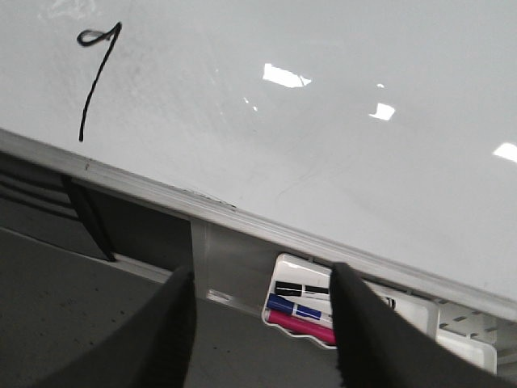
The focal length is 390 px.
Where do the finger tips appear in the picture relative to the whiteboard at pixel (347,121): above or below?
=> below
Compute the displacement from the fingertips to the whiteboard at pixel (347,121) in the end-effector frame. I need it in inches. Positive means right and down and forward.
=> 2.7, -0.4, 7.8
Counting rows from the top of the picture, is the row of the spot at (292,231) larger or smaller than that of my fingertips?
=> smaller
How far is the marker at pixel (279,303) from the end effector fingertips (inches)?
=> 14.0
